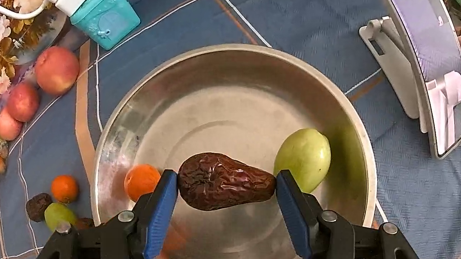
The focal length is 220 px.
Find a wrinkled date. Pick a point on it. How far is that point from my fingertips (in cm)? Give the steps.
Where the fingertips would meet: pixel (226, 178), depth ≈ 12.9 cm
Wrinkled date: pixel (212, 181), depth ≈ 10.8 cm
Forward = object depth − fingertip depth = 10.8 − 12.9 = -2.1 cm
Right of the fingertips ≈ -0.7 cm
Down from the fingertips ≈ -0.5 cm
Distance = √(forward² + right² + down²) = √((-2.1)² + (-0.7)² + (-0.5)²) = 2.3 cm
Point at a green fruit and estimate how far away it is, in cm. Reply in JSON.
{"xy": [304, 154], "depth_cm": 13.2}
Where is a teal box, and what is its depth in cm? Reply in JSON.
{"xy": [105, 16], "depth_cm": 23.5}
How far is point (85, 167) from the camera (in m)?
0.214
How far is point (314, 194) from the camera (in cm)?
15.0
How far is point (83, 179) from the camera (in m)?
0.210
